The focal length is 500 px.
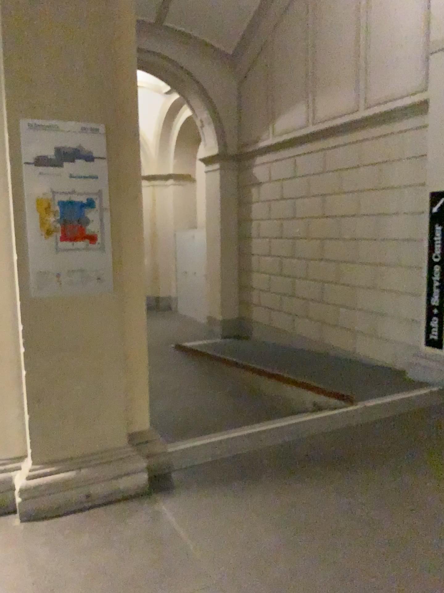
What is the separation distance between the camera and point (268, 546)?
2.39 metres

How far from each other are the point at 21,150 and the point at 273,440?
2457 mm

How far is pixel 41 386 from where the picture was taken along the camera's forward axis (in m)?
2.69

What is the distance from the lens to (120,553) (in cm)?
236

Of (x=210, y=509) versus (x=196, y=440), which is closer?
(x=210, y=509)

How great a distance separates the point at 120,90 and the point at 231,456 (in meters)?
2.37

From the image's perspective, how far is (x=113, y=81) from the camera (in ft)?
9.18

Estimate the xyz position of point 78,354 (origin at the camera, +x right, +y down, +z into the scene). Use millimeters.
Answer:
(-802, 331, 2768)

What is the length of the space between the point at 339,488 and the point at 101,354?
5.19ft

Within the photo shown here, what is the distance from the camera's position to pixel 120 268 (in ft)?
9.62

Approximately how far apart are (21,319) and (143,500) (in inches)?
47.9

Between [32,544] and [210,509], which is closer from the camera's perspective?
[32,544]

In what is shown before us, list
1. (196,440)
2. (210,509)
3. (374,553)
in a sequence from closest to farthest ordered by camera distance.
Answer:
(374,553) < (210,509) < (196,440)

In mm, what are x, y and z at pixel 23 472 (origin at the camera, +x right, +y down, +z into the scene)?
(-1077, 957, 2684)

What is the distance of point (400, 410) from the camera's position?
4.01 m

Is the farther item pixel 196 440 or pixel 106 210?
pixel 196 440

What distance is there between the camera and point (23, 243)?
2.56 m

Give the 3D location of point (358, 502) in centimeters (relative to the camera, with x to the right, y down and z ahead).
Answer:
(75, 115, 275)

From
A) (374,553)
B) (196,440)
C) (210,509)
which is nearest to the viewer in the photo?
(374,553)

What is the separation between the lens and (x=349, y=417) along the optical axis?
3902mm

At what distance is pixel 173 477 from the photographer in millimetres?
3035

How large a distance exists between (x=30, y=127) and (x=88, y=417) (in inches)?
62.4

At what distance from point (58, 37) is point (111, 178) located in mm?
740
